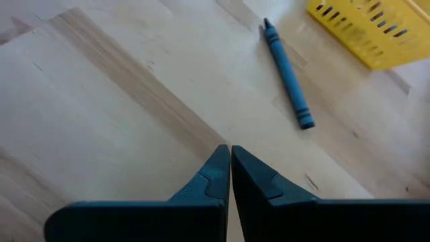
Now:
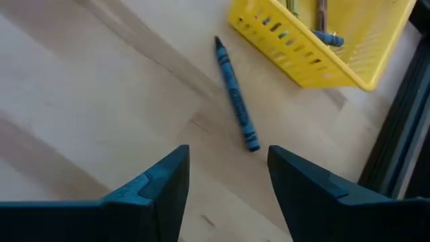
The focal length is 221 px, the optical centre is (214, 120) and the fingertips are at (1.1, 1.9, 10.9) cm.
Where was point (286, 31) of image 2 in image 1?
[383, 10]
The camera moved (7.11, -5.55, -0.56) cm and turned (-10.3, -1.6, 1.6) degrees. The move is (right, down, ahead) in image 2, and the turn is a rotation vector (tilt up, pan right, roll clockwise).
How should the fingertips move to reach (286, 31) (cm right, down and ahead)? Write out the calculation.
Match in image 1: (383, 10)
Lens distortion: small
With the camera's turn undone = (383, 10) rotated by (10.3, 1.6, -1.6) degrees = (410, -54)
Shift in x = 410 - 286 = 124 px
Pixels from centre = 410 - 214 = 196 px
Depth = (focal length * move right - pixels from centre * move ahead) / shift = (221 * 7.11 - 196 * (-0.56)) / 124 = (1571.31 - (-109.76)) / 124 = 1681.07 / 124 = 13.6 cm
Right of the camera = (x - centre x) * depth / focal length = (286 - 214) * 13.6 / 221 = 4.4 cm
Down from the camera = (y - centre y) * depth / focal length = (31 - 120) * 13.6 / 221 = -5.5 cm
From the fingertips = (right, down, depth) - fingertips = (4.4, -5.5, 13.6) - (1.1, 1.9, 10.9) = (3.3, -7.4, 2.7) cm
Is that point where the fingertips would close? no
